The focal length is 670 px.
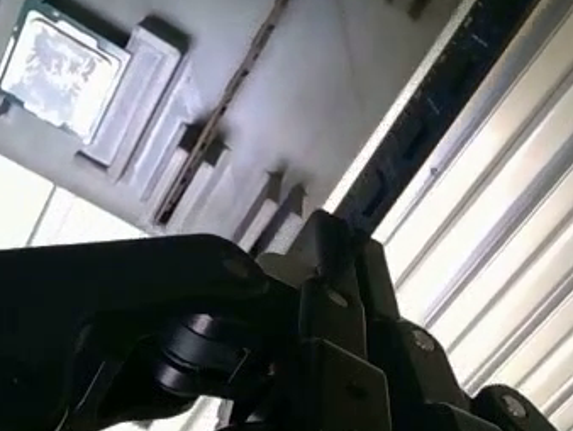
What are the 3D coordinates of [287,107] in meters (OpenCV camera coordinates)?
(0.001, -0.039, 0.248)

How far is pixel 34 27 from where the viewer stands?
0.23m

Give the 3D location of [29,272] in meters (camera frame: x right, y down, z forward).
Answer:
(-0.034, 0.008, 0.089)

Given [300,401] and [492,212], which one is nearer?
[300,401]

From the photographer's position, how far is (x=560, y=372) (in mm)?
299

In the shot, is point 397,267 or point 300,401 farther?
point 397,267

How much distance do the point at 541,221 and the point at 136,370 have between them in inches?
8.35

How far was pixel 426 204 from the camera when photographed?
0.27m

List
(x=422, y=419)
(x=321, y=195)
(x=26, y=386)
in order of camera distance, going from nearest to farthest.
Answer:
(x=26, y=386) < (x=422, y=419) < (x=321, y=195)

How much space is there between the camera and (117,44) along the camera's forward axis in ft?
0.78

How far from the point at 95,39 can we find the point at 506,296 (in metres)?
0.19

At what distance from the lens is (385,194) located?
15.3 cm

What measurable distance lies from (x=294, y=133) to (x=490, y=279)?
0.11m

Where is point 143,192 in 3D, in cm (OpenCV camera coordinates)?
(-5.5, -0.8, 26.1)

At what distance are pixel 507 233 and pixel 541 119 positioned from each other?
0.05 metres

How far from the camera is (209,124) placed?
0.811 ft

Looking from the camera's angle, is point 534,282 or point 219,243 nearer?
point 219,243

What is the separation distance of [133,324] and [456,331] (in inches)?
8.85

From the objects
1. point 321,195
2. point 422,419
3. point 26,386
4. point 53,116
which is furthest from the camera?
point 321,195

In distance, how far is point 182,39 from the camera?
24.1cm

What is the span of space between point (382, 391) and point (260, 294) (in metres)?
0.03

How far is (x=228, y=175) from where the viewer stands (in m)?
0.26

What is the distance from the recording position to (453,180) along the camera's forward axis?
0.27 metres
